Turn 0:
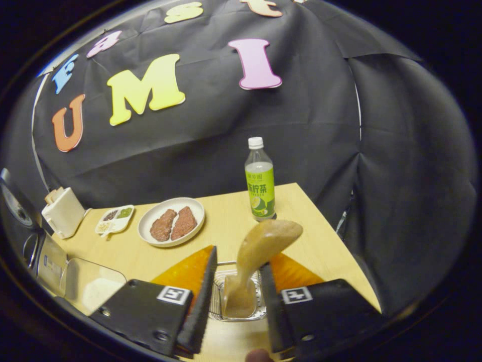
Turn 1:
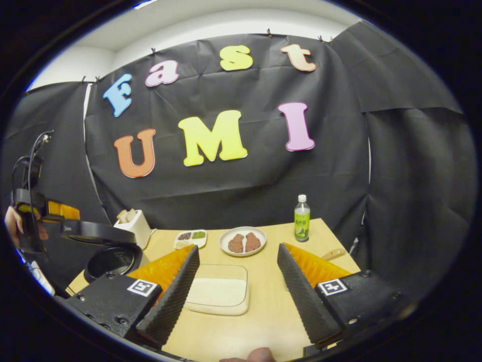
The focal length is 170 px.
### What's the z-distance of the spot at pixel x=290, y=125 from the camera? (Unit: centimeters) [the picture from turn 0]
59.4 cm or so.

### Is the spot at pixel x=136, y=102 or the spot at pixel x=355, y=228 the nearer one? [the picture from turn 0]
I'd say the spot at pixel x=136, y=102.

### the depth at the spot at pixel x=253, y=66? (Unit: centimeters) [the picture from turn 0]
Roughly 48.4 cm from the viewpoint.

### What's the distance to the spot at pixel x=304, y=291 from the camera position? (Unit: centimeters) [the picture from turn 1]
The depth is 6.8 cm.

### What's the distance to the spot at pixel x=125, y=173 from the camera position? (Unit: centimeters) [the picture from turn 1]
Around 80.7 cm.

